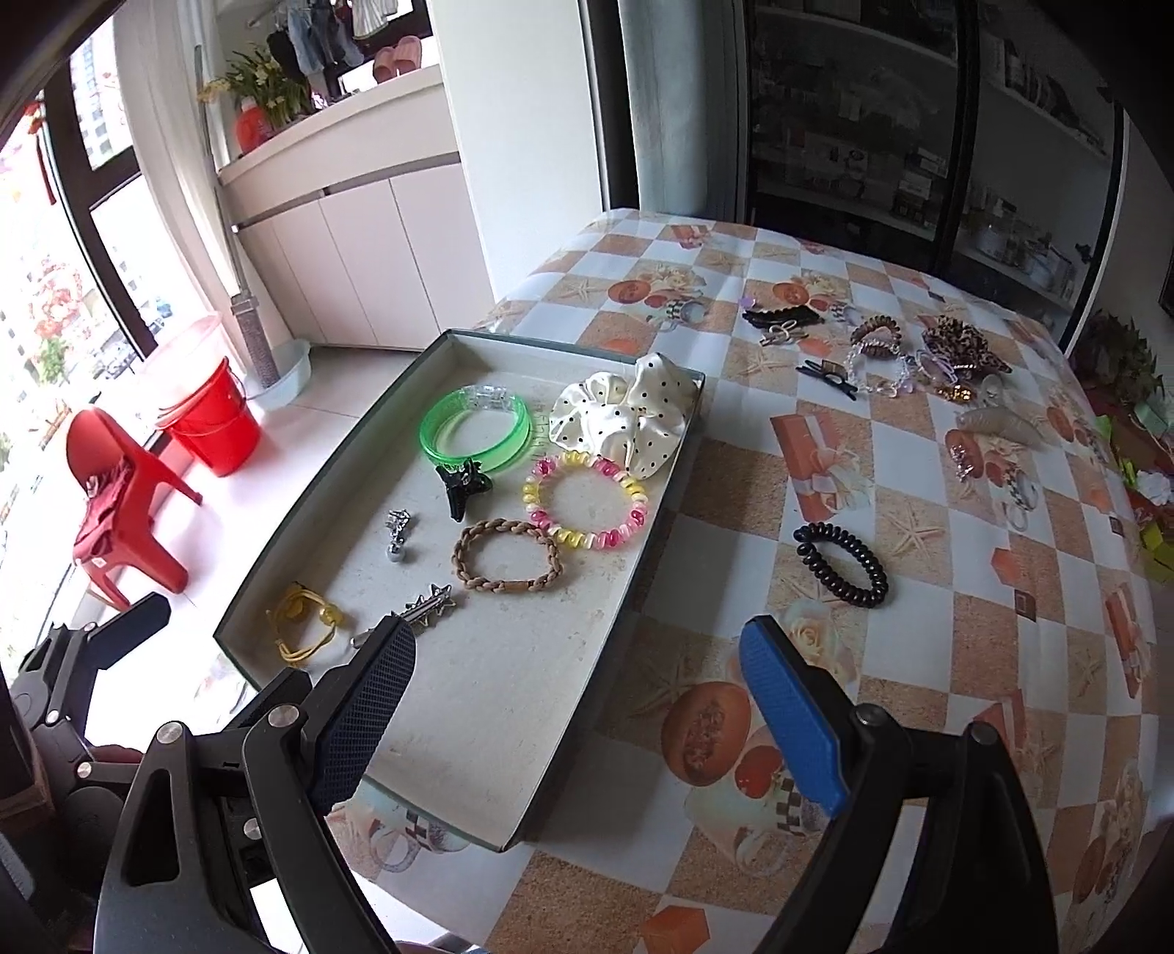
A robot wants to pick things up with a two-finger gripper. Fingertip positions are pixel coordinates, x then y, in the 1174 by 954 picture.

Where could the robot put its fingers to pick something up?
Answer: [[864, 317], [901, 352]]

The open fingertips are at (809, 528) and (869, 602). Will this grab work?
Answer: No

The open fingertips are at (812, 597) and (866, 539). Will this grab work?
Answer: Yes

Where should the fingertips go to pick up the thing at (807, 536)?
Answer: [[811, 600], [864, 535]]

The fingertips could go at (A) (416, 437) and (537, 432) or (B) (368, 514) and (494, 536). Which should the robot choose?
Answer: A

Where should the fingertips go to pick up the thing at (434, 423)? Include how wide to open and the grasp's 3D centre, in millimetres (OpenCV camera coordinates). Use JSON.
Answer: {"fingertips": [[417, 431], [531, 447]], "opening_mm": 90, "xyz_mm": [-71, -42, 298]}

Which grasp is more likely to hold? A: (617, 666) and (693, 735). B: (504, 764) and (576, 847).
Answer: B

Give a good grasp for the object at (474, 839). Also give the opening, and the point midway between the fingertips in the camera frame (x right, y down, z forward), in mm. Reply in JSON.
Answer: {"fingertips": [[548, 710], [599, 762]], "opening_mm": 35, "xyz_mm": [-1, 107, 187]}

